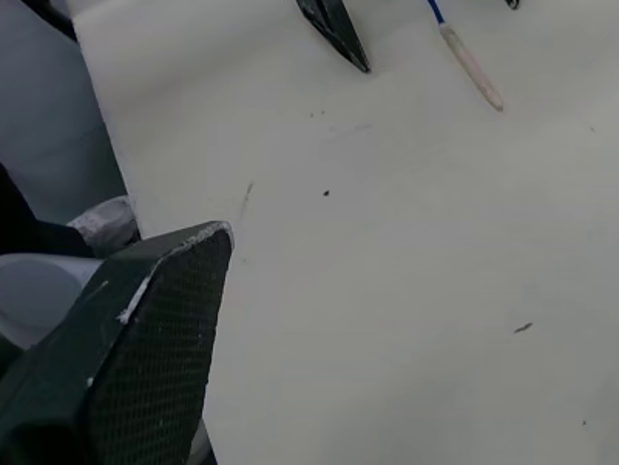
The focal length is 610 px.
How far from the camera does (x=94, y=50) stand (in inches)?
12.72

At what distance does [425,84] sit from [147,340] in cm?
20.0

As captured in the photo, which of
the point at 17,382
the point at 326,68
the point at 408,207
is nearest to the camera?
the point at 17,382

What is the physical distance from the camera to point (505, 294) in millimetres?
188

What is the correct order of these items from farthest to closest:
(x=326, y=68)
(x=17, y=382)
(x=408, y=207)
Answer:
(x=326, y=68) → (x=408, y=207) → (x=17, y=382)

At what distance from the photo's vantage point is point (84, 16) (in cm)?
34.2

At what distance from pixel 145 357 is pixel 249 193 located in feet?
0.57

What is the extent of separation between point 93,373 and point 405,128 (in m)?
0.19

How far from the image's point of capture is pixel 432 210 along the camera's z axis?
0.21 m

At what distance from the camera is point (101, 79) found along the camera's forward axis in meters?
0.31

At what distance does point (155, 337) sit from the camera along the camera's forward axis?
0.237ft

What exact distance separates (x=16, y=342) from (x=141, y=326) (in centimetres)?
37.3

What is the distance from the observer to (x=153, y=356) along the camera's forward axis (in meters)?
0.07

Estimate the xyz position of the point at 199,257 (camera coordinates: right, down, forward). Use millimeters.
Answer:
(-16, 3, 91)

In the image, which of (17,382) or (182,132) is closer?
(17,382)

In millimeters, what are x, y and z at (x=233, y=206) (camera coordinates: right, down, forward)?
(-29, -10, 240)

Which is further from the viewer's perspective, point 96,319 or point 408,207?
point 408,207

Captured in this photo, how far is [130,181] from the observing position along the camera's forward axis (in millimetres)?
263

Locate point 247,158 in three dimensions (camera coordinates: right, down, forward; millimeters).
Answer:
(-25, -31, 252)

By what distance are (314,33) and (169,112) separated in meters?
0.08

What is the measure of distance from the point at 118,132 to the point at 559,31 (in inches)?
7.87

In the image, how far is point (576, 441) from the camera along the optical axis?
14.8 centimetres
